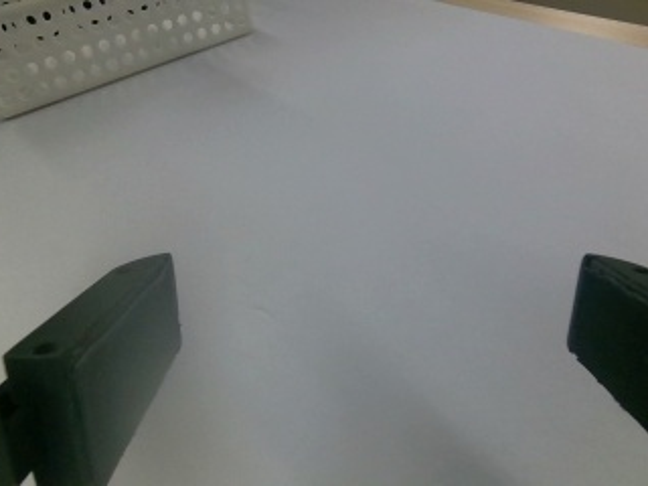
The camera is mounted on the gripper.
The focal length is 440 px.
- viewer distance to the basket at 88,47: 350 millimeters
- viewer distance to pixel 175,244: 227 millimeters
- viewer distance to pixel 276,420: 155 millimeters
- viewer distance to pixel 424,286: 188 millimeters
